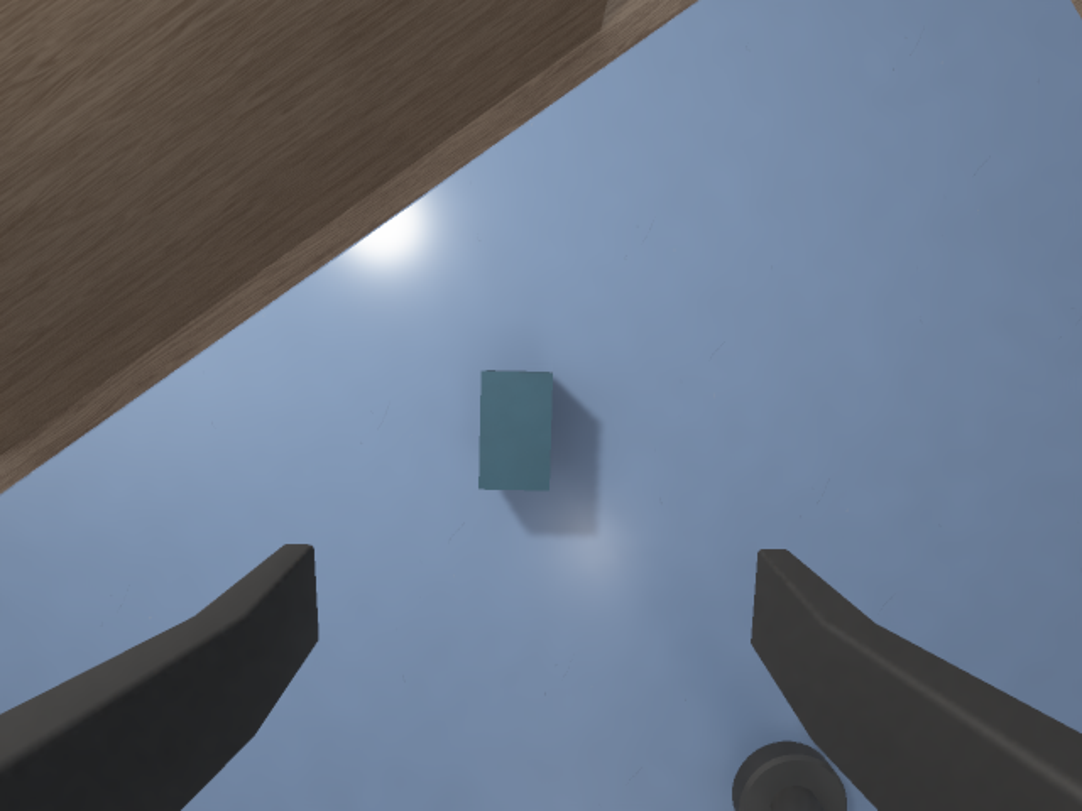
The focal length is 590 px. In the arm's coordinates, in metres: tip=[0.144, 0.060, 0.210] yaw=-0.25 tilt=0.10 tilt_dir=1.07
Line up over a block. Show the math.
Block: pixel (514, 429)
Going straight down, the gripper lands at: (526, 425)
Error right in the picture ≈ -0.008 m
Error up in the picture ≈ -0.003 m
Picture right, in the arm's axes = (cos(yaw), sin(yaw)) = (cos(-0.25), sin(-0.25)) = (0.969, -0.247)
Picture up, in the arm's axes = (-sin(yaw), cos(yaw)) = (0.247, 0.969)
Move = error right × picture right + error up × picture up = -0.008 × (0.969, -0.247) + (-0.003) × (0.247, 0.969) = (-0.008, -0.001) m
New position = tip + move = (0.144, 0.060) + (-0.008, -0.001) = (0.136, 0.059) m
Length of the move = √((-0.008)² + (-0.001)²) = 0.008 m
Lined up before the move (within 0.02 m)? 0.008 < 0.02, so yes
